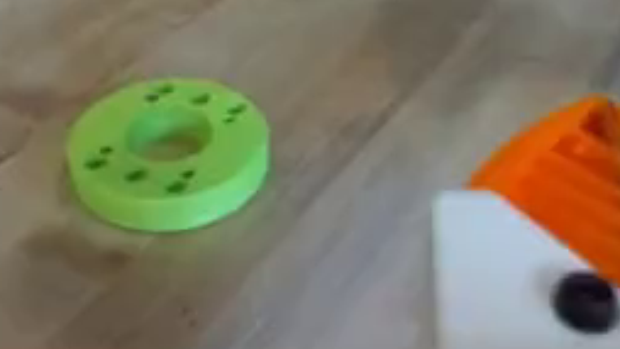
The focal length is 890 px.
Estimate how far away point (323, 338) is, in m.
0.348
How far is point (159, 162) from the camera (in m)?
0.413
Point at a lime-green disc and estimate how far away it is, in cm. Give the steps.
Pixel: (167, 142)
Endpoints: (67, 154), (267, 154)
Span in pixels = 267 - 67 = 200 px
Actual span ≈ 8.8 cm
Distance from the camera = focal length × actual span / span in pixels = 890 × 8.8 / 200 = 39.2 cm
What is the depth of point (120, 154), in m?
0.394
